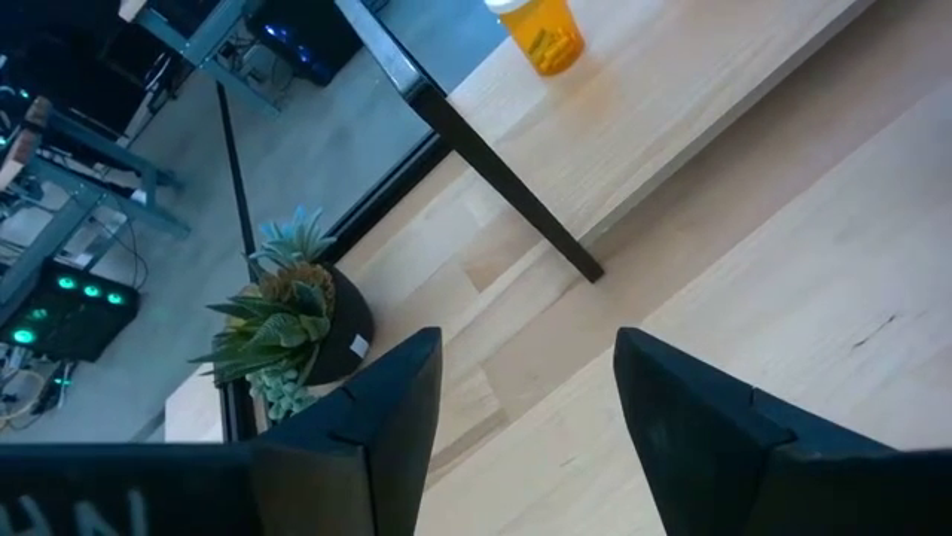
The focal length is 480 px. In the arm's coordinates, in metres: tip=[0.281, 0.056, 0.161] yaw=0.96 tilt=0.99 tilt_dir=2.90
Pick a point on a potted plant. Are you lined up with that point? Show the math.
Potted plant: at (292, 341)
Where the gripper would land if lowered straight down: (671, 469)
Error right in the image ≈ -0.218 m
Error up in the image ≈ 0.089 m
Image right, in the arm's axes = (cos(yaw), sin(yaw)) = (cos(0.96), sin(0.96)) = (0.574, 0.819)
Image up, in the arm's axes = (-sin(yaw), cos(yaw)) = (-0.819, 0.574)
Move = error right × image right + error up × image up = -0.218 × (0.574, 0.819) + 0.089 × (-0.819, 0.574) = (-0.198, -0.127) m
New position = tip + move = (0.281, 0.056) + (-0.198, -0.127) = (0.083, -0.071) m
Distance to move = √((-0.198)² + (-0.127)²) = 0.235 m
Lined up (within 0.02 m)? 0.235 ≥ 0.02, so no
